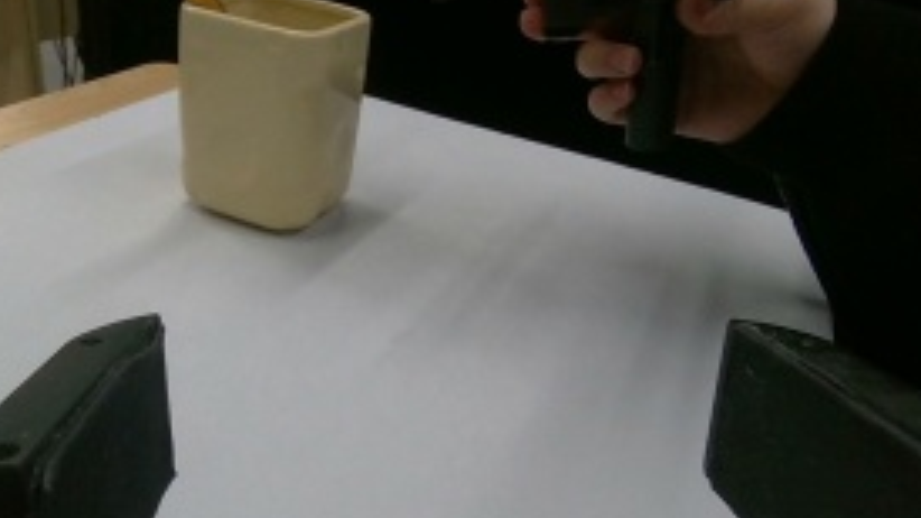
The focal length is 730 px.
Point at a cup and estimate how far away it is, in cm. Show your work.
Location: (270, 109)
Edges: (180, 92), (356, 117)
Size in pixels = √((356 - 180)² + (117 - 92)²) = 178 px
Physical size ≈ 9.5 cm
Depth = focal length · physical size / size in pixels = 730 · 9.5 / 178 = 39.0 cm
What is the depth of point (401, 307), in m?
0.37
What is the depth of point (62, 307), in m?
0.33
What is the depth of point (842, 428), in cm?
7.8
